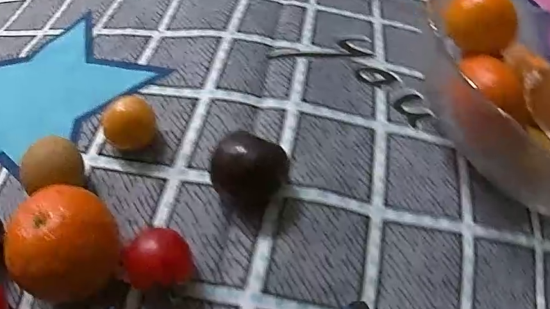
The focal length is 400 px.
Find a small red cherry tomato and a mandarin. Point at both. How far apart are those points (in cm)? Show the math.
Small red cherry tomato: at (158, 259), depth ≈ 11.8 cm
Mandarin: at (493, 77), depth ≈ 11.7 cm
Gap across the image ≈ 13.6 cm
Depth gap = 11.8 − 11.7 = 0.1 cm
Total distance = √(gap across the image² + depth gap²) = √(13.6² + 0.1²) = 13.6 cm
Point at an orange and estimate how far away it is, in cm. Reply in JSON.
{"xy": [62, 242], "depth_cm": 10.7}
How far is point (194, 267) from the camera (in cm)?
13.3
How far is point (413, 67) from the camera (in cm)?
18.0
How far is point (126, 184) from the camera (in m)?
0.150
